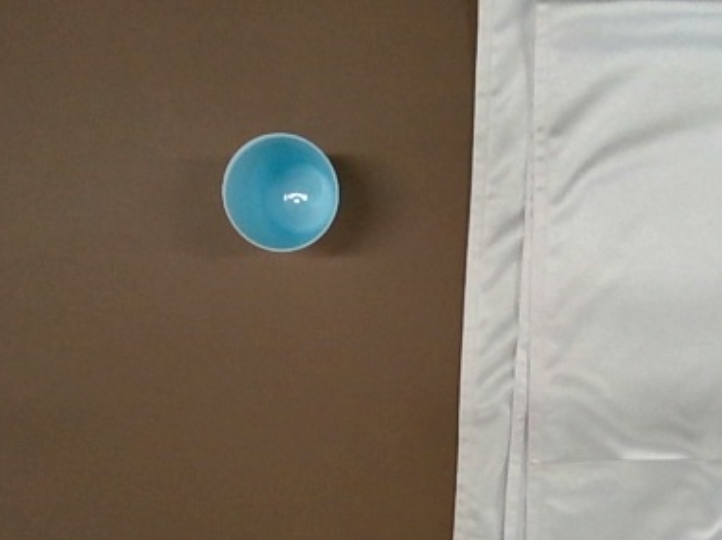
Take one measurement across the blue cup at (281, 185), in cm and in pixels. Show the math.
Real span ~ 7.9 cm
Edge pixels: (281, 133), (281, 251)
Span in pixels = 251 - 133 = 118 px
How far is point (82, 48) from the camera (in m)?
0.55
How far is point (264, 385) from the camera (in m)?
0.58
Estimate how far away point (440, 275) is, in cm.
57.0
